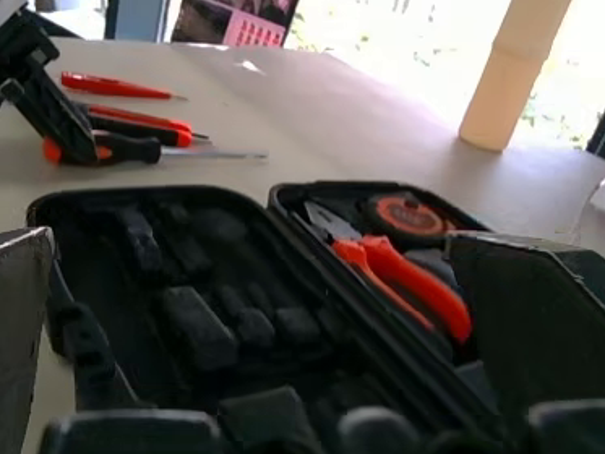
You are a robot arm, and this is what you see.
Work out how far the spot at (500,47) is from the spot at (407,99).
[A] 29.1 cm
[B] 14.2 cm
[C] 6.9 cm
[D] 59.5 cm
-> [B] 14.2 cm
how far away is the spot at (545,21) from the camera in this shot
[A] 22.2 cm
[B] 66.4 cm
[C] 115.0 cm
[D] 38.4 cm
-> [B] 66.4 cm
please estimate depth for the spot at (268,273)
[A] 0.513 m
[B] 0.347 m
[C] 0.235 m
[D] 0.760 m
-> [B] 0.347 m
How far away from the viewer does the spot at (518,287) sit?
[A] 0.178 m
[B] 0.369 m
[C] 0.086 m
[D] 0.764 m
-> [C] 0.086 m
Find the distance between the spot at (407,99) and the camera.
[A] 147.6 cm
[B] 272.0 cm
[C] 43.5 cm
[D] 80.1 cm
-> [D] 80.1 cm
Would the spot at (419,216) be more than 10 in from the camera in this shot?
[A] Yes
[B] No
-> [A] Yes
